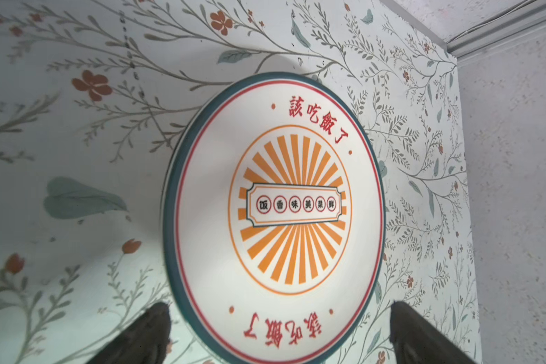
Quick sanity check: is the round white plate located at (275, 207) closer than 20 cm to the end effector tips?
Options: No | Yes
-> Yes
